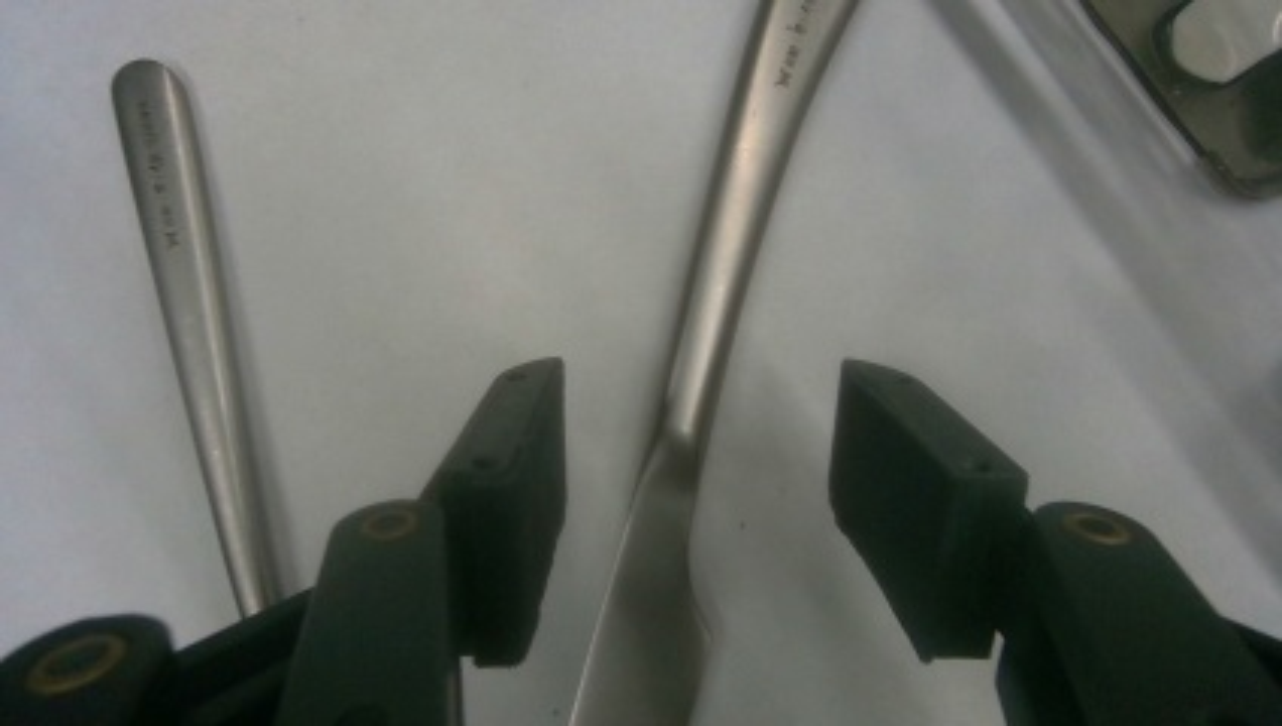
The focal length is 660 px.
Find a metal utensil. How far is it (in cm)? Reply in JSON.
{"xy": [152, 110], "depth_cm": 12.7}
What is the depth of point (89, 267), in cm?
12.7
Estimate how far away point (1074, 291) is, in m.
0.12
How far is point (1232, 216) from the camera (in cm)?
12.5
